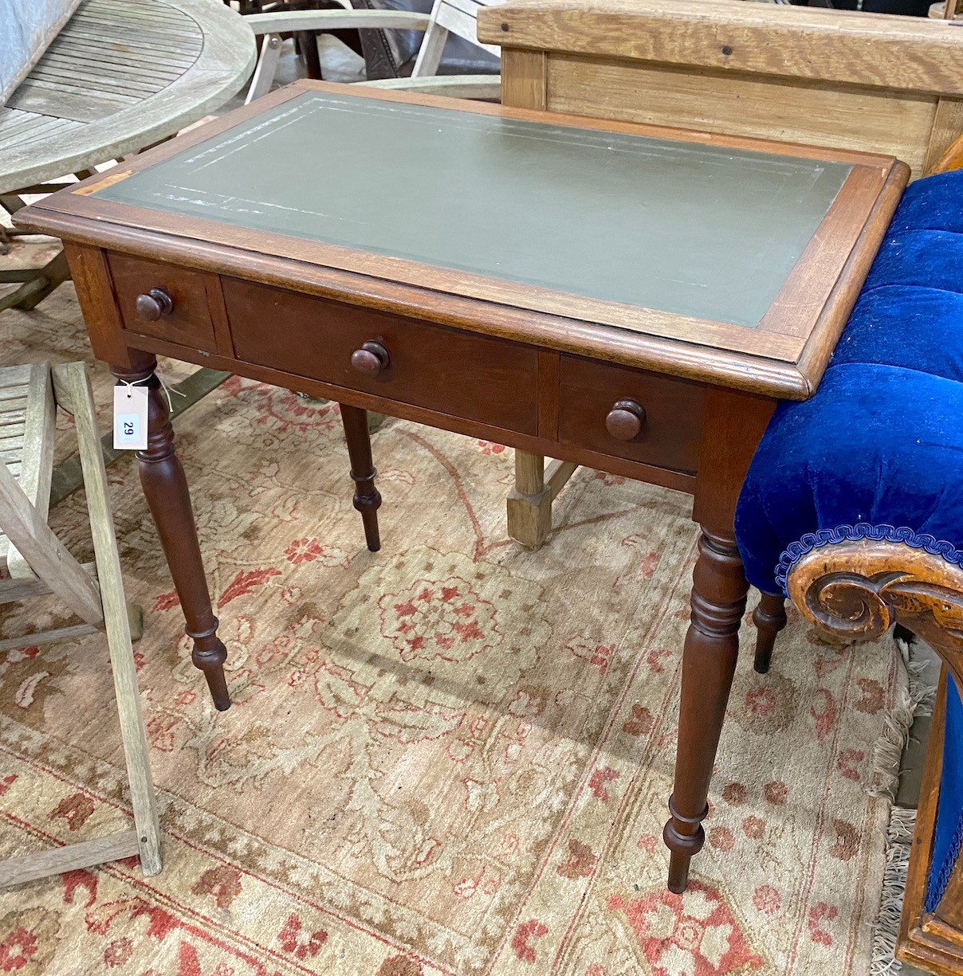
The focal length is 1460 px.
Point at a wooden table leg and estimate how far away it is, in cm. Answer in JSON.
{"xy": [713, 613], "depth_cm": 144.1}
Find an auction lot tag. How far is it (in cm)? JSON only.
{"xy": [130, 417], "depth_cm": 166.0}
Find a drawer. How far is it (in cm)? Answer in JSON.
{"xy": [403, 342], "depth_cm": 146.0}
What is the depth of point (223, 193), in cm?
158.0
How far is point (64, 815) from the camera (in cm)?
181.5
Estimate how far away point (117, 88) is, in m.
2.020
